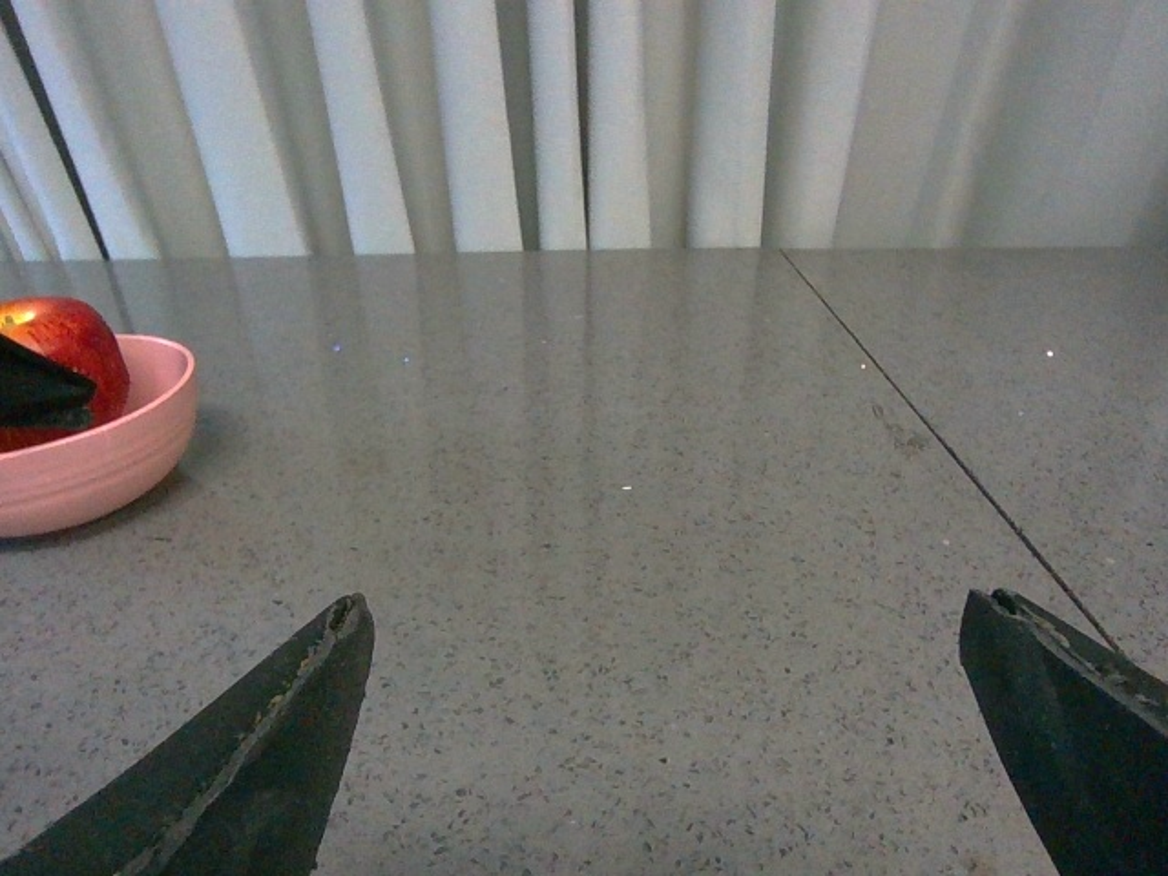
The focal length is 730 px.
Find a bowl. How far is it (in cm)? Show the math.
Position in the image: (66, 482)
Edge pixels: (10, 537), (192, 355)
Size in pixels = √((192 - 10)² + (537 - 355)²) = 257 px
True size ≈ 10.9 cm
Depth = focal length × true size / size in pixels = 730 × 10.9 / 257 = 31.0 cm
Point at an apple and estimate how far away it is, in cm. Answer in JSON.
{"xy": [62, 329], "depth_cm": 33.2}
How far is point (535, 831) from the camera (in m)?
0.20
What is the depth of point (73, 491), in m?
0.30
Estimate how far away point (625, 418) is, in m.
0.41
